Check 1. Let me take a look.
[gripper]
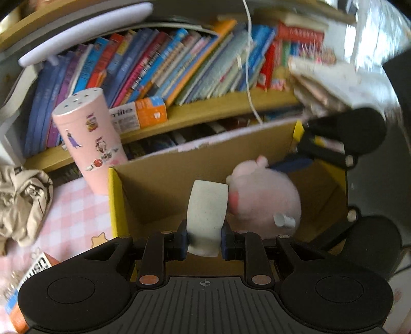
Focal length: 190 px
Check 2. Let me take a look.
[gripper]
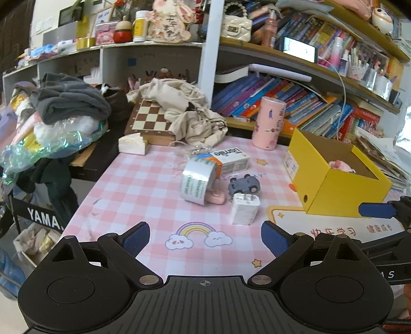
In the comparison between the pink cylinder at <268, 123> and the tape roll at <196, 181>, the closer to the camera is the tape roll.
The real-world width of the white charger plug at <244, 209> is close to 1.7 inches.
